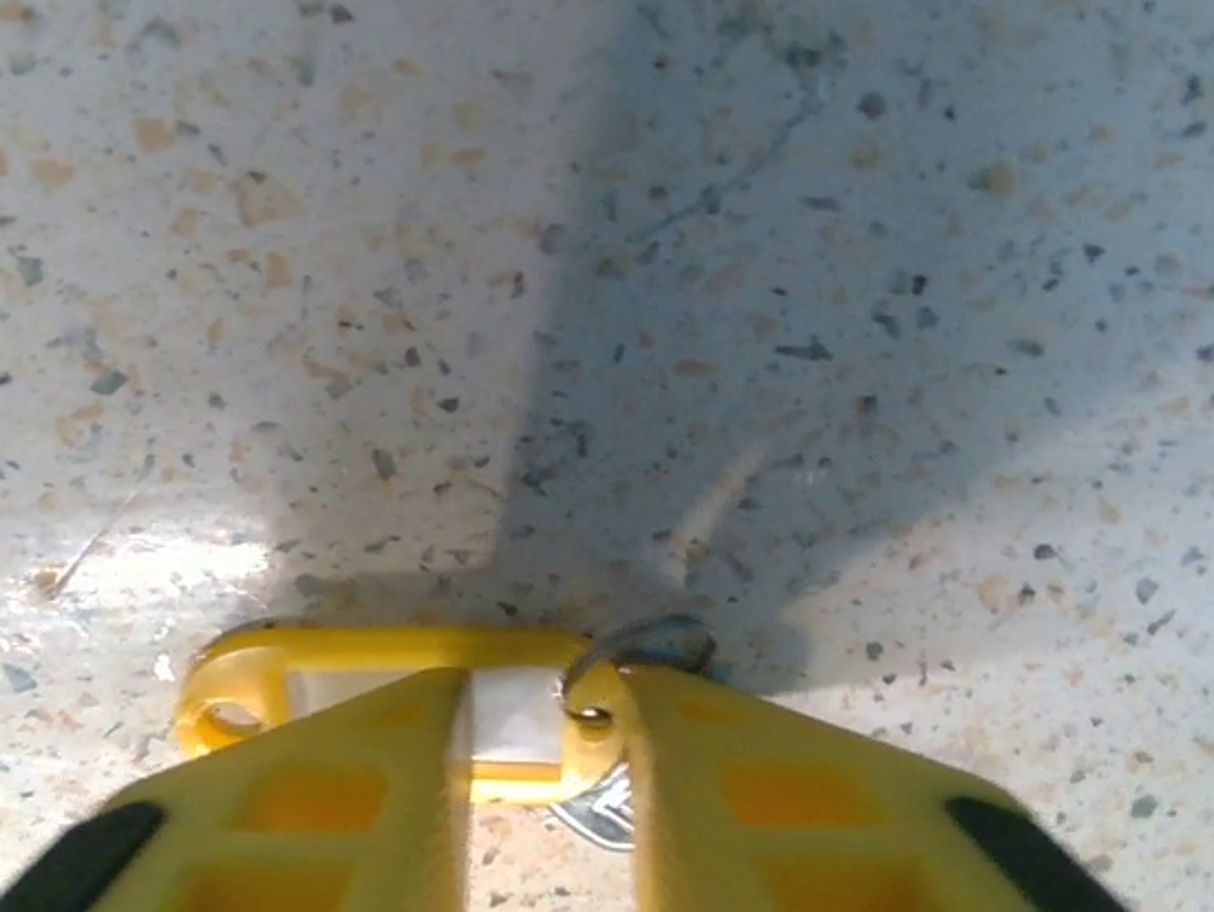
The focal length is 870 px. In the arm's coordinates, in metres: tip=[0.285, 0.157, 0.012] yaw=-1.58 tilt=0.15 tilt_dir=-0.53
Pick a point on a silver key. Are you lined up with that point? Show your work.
Silver key: at (599, 807)
Going straight down, the gripper lands at: (547, 708)
Error right in the image ≈ 0.005 m
Error up in the image ≈ -0.017 m
Image right, in the arm's axes = (cos(yaw), sin(yaw)) = (cos(-1.58), sin(-1.58)) = (-0.009, -1.000)
Image up, in the arm's axes = (-sin(yaw), cos(yaw)) = (1.000, -0.009)
Move = error right × image right + error up × image up = 0.005 × (-0.009, -1.000) + (-0.017) × (1.000, -0.009) = (-0.017, -0.005) m
Goal = tip + move = (0.285, 0.157) + (-0.017, -0.005) = (0.268, 0.152) m
Length of the move = √((-0.017)² + (-0.005)²) = 0.018 m
Lined up (within 0.02 m)? 0.018 < 0.02, so yes
